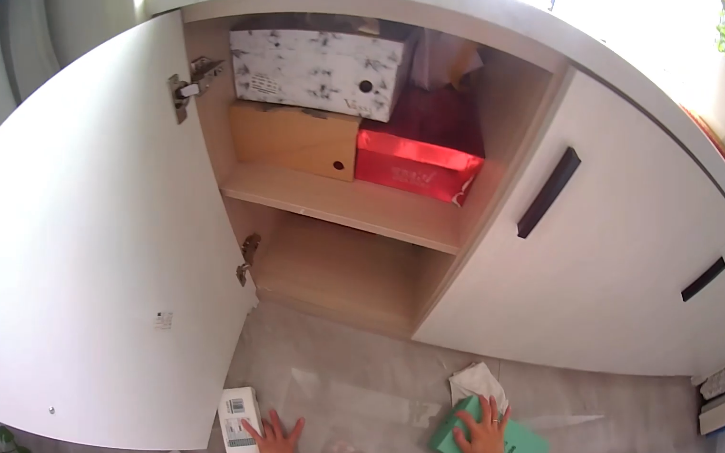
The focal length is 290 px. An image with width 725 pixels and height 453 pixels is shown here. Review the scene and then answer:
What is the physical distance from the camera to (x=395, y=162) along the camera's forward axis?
0.440 meters

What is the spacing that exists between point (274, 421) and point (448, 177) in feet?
1.998

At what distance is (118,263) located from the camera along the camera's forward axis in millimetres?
303

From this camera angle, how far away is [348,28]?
312mm

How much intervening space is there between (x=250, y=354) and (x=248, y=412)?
0.170 m

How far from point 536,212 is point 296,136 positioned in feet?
1.106

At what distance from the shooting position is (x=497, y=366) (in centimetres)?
66.3

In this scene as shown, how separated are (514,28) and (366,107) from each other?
240mm

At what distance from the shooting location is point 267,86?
1.250 ft

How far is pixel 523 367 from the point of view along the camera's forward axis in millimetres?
642

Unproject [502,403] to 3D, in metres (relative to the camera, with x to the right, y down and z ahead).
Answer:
(0.350, 0.432, 0.569)

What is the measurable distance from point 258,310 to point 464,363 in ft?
1.825

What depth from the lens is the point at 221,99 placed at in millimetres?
374

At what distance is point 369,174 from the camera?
0.461 metres

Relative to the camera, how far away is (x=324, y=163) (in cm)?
44.9

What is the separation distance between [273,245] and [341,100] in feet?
1.248

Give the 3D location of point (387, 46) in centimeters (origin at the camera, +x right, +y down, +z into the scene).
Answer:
(2.9, -21.9, 30.5)

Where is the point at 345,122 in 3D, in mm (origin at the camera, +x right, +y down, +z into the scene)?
(-23, -142, 384)
